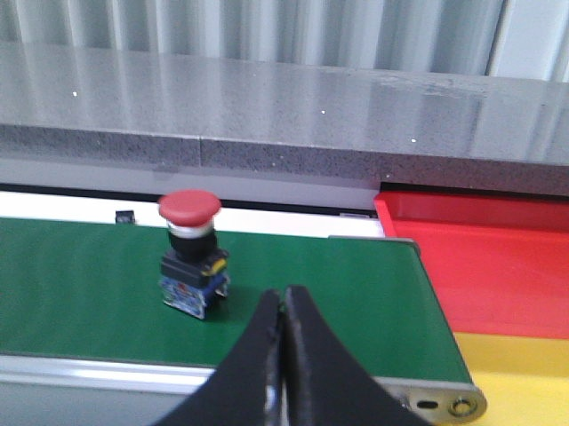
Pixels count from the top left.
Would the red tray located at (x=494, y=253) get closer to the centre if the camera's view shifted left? no
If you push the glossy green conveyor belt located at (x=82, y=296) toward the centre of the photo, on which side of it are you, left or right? left
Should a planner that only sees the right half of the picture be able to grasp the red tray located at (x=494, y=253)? yes
